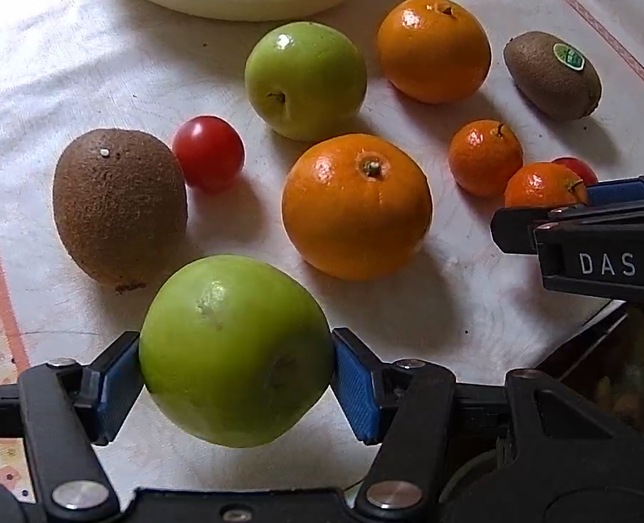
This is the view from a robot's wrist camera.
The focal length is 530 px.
> Given the surface at (x=224, y=60) and the surface at (x=70, y=340), return the one farther from the camera.
surface at (x=224, y=60)
> closer to camera: the surface at (x=144, y=506) or the surface at (x=529, y=61)?
surface at (x=144, y=506)
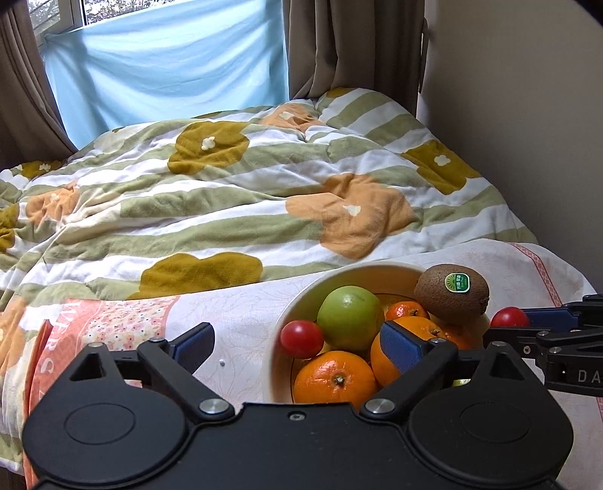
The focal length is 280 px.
> Given the surface at (x=334, y=198) and the surface at (x=249, y=72), return the one farther from the camera.
surface at (x=249, y=72)
> closer to camera: the surface at (x=136, y=153) or the surface at (x=520, y=394)?
surface at (x=520, y=394)
